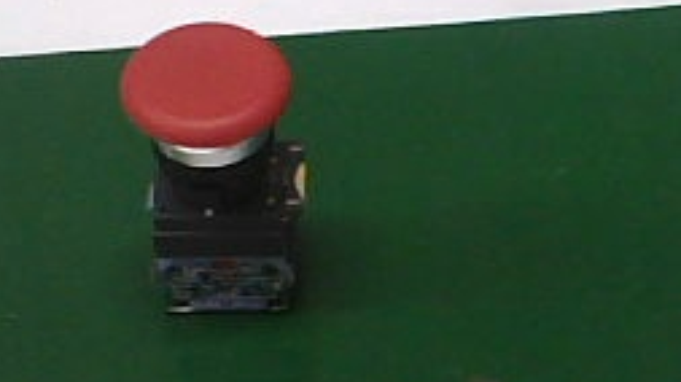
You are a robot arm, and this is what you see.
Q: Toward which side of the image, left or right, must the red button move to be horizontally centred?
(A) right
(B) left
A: A
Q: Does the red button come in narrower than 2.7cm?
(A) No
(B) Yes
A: A
